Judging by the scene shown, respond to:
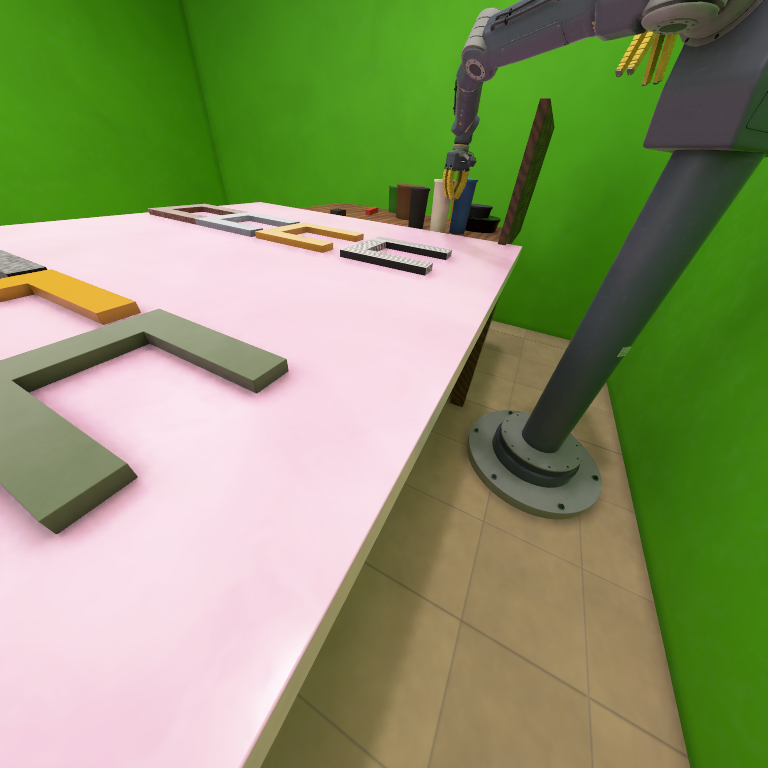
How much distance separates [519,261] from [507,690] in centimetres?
226.4

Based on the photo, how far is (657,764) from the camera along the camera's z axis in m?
0.629

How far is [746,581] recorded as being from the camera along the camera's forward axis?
652 millimetres

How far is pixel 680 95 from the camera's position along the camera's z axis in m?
0.549

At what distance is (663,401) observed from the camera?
1.176 m

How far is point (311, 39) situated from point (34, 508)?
300.8 centimetres

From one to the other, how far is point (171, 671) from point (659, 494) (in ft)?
4.619

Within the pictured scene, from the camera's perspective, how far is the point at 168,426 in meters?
0.291

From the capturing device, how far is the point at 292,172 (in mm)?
2500

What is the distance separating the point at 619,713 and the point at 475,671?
0.341 metres

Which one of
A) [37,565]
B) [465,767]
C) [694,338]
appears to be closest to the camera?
[37,565]

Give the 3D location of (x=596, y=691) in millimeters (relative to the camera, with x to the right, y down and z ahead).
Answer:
(531, 768, 712)

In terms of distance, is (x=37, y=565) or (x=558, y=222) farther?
(x=558, y=222)

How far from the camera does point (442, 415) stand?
1.454 meters

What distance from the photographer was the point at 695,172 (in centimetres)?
59.7

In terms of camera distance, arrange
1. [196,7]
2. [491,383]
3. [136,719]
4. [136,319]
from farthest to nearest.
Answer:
[196,7] > [491,383] > [136,319] > [136,719]

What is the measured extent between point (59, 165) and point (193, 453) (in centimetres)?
300.4

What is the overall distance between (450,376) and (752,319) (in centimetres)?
118.9

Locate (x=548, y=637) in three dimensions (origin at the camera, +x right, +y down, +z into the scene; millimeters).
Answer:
(455, 701, 788)

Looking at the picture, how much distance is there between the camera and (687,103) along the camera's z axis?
21.48 inches

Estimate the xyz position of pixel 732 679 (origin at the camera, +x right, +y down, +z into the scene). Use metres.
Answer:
(0.748, 0.634, 0.612)

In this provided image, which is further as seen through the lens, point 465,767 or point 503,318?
point 503,318

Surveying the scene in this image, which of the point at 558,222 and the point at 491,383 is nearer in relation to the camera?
the point at 491,383
